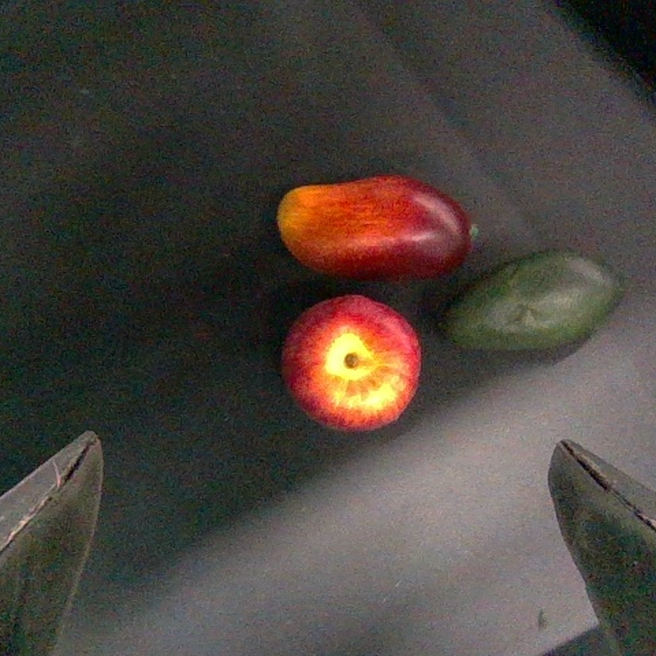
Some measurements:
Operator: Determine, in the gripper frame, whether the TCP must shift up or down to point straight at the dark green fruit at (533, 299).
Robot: Down.
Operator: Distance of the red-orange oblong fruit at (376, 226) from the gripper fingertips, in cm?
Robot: About 25.3 centimetres.
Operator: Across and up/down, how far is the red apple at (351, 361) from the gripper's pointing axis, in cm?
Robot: Right by 2.9 centimetres / down by 8.7 centimetres.
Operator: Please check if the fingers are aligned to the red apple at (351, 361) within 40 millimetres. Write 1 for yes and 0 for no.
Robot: 0
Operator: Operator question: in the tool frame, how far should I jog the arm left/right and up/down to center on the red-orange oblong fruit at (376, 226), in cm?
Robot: Right by 5.0 centimetres / down by 3.9 centimetres.
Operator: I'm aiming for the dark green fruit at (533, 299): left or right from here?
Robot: Right.
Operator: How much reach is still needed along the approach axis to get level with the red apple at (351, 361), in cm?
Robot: About 16.7 centimetres.
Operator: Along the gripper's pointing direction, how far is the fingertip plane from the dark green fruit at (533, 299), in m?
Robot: About 0.194 metres.
